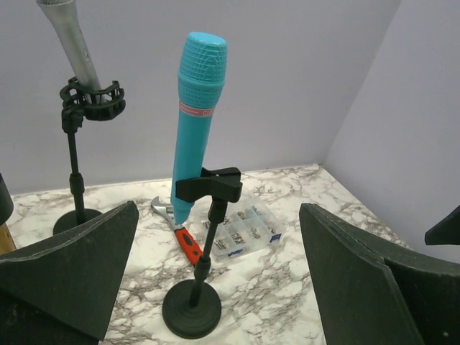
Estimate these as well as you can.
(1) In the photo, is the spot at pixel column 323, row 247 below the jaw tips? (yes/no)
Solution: Yes.
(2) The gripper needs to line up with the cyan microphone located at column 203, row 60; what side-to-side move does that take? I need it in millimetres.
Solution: 18 mm left, more or less.
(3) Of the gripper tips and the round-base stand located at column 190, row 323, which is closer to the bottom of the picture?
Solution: The round-base stand located at column 190, row 323 is closer to the bottom edge than the gripper tips.
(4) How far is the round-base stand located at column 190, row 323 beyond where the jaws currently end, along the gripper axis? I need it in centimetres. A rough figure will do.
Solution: 4 cm.
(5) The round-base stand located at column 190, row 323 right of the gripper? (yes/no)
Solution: no
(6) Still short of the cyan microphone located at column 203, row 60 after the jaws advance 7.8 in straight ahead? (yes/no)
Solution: no
